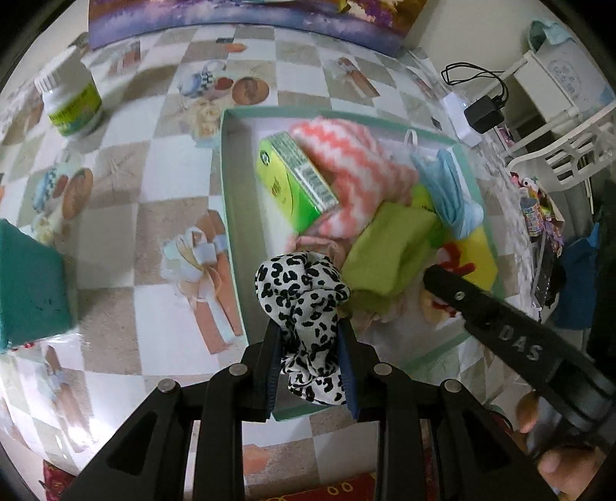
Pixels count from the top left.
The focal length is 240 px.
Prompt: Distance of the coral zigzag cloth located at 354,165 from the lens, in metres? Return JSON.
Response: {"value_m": 0.144}

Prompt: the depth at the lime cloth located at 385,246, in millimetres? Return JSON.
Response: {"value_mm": 153}

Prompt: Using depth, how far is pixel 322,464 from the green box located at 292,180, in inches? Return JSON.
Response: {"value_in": 8.8}

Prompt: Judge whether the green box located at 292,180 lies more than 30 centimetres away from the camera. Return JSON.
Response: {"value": false}

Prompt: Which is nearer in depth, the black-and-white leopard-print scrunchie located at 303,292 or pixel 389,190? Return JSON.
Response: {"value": "black-and-white leopard-print scrunchie located at 303,292"}

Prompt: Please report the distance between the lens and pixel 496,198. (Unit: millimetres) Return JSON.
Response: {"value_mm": 295}

